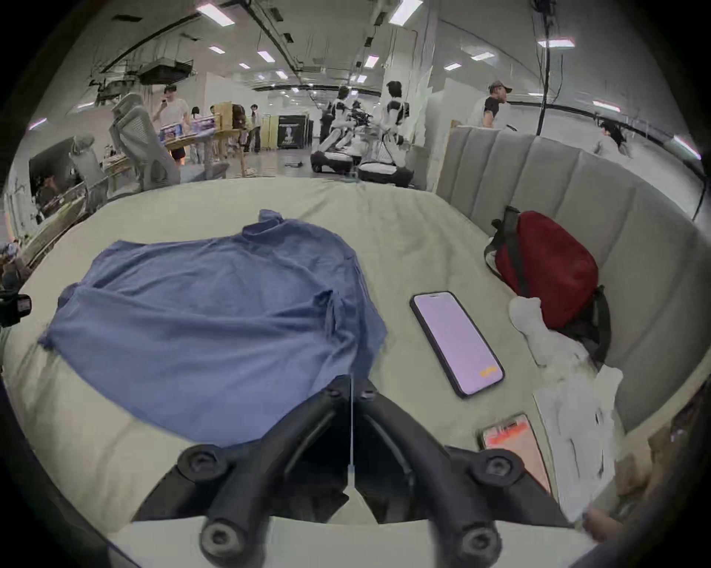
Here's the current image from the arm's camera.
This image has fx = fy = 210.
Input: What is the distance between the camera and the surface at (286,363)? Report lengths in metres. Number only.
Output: 0.198
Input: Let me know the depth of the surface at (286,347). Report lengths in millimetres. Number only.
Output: 213
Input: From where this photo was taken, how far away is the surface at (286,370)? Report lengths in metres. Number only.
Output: 0.189
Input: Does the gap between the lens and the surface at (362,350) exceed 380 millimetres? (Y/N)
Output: N
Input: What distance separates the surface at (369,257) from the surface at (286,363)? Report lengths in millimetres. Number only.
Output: 235
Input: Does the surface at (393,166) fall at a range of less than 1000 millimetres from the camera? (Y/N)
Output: N
